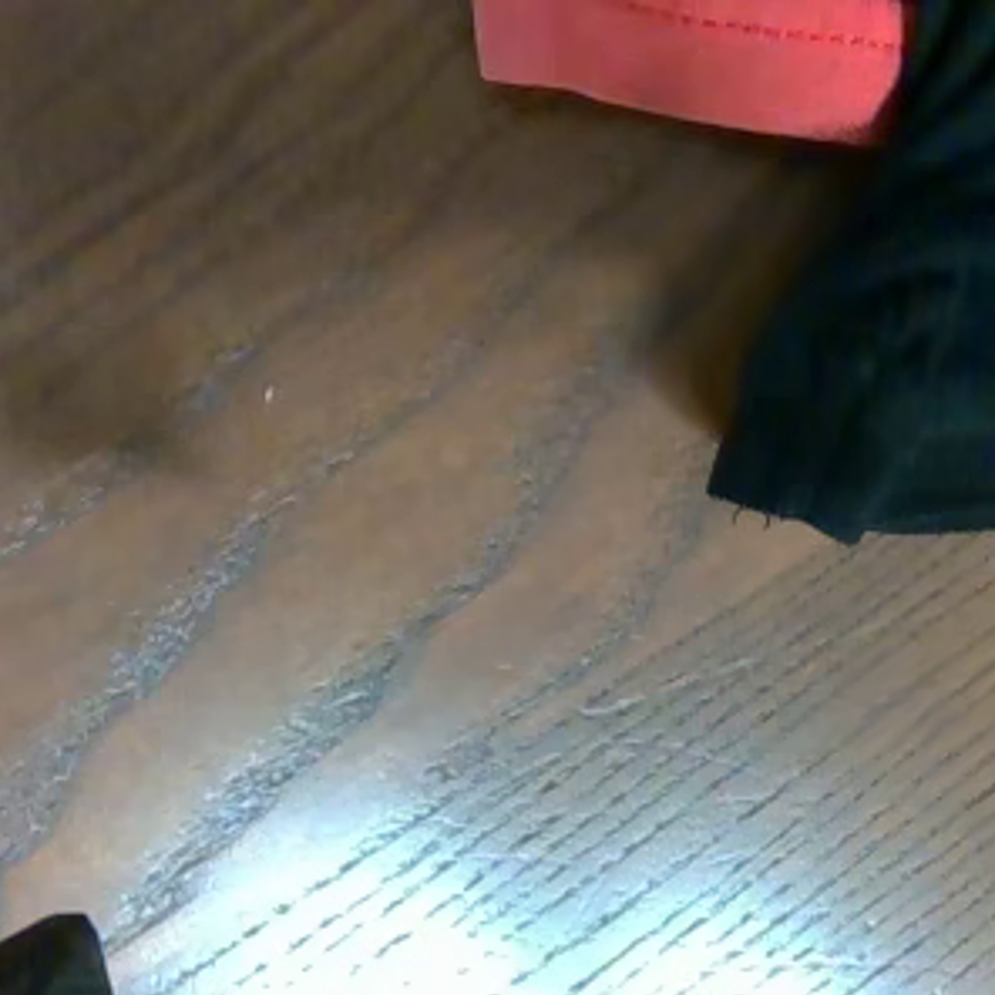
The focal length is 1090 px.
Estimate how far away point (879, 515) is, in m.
0.159
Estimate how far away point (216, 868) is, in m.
0.163
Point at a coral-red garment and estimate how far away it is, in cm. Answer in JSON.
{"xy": [754, 65], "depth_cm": 14.0}
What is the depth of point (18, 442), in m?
0.146
